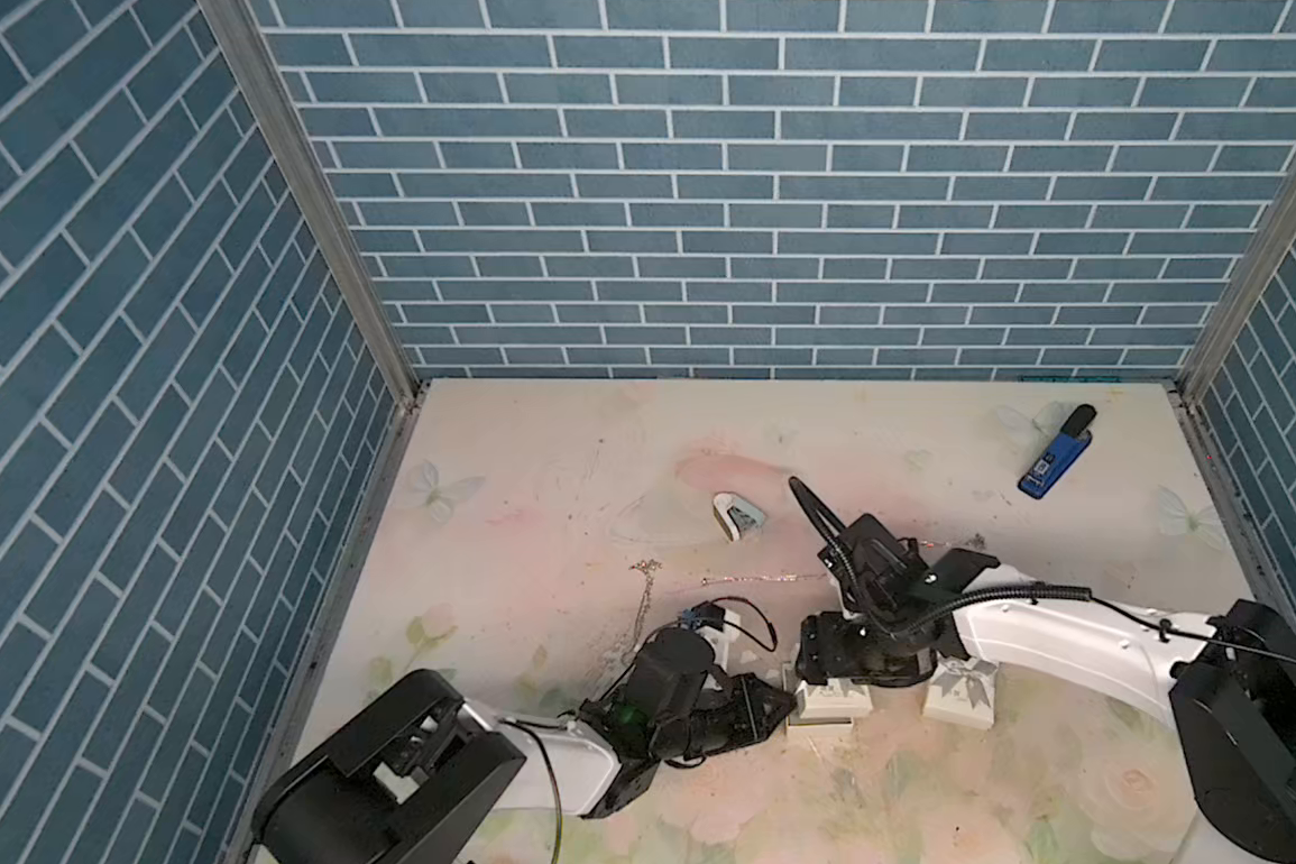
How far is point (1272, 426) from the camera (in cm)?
109.4
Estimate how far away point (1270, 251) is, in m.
1.080
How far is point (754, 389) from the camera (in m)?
1.220
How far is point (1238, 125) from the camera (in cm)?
96.5
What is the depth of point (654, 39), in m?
0.884
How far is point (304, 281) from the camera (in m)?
1.015
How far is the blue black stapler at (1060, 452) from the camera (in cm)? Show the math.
True size ≈ 15.8 cm
Edges: (1029, 498), (1091, 406)
Size in the image = √((1091 − 1029)² + (498 − 406)²) = 111 px
Focal length ≈ 830 px
Distance from the camera = focal length × true size ÷ size in the image = 830 × 15.8 ÷ 111 = 118.1 cm
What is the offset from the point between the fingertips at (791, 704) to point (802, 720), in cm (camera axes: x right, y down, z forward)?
1.1, 1.3, -1.6
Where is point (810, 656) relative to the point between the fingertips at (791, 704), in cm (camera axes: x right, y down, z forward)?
1.6, -7.0, -8.1
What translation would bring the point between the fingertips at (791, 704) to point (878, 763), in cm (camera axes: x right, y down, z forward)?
9.2, 6.2, -0.4
